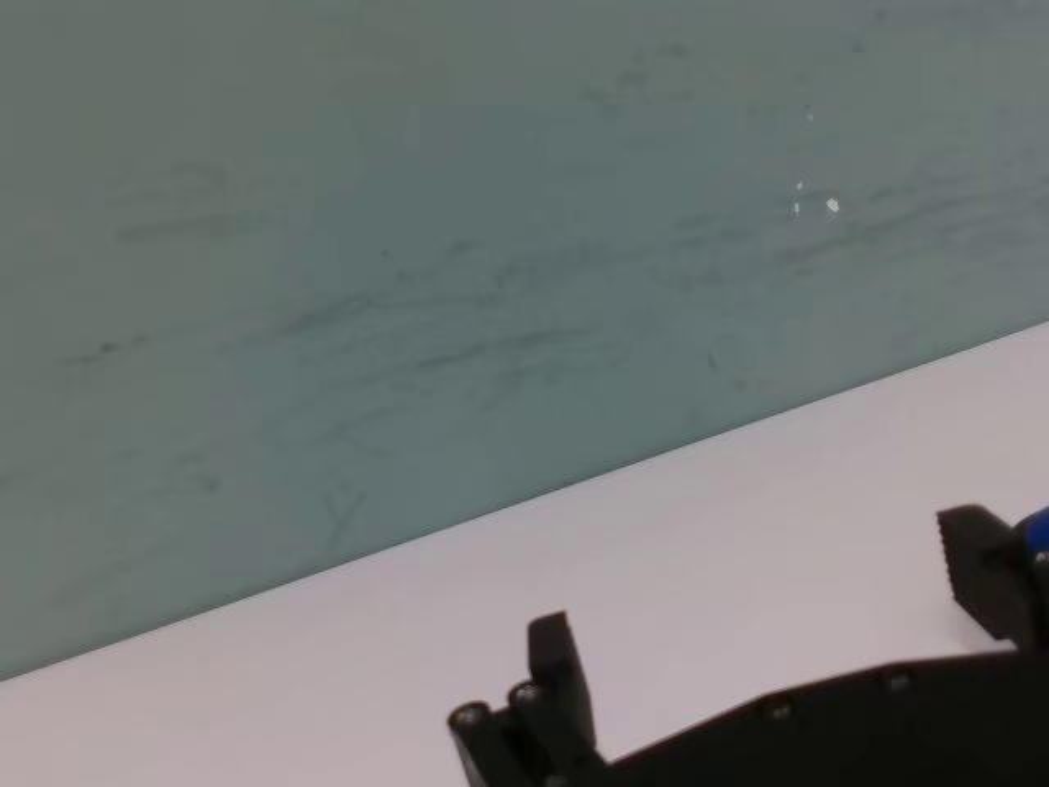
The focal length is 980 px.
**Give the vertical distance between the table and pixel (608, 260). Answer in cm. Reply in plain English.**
Its height is 13.3 centimeters.

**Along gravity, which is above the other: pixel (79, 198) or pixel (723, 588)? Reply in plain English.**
Pixel (79, 198) is higher.

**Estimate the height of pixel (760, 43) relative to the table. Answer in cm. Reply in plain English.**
Its height is 23.6 centimeters.

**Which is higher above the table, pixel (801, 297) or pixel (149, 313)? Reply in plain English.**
It's pixel (149, 313).

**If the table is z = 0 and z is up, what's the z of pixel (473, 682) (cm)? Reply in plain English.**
It's 0.0 centimeters up.

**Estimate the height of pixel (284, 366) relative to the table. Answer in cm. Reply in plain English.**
It's 12.5 centimeters up.

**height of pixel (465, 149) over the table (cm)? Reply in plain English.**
It's 21.7 centimeters up.

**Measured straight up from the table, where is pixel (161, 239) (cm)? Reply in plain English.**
Its height is 20.9 centimeters.

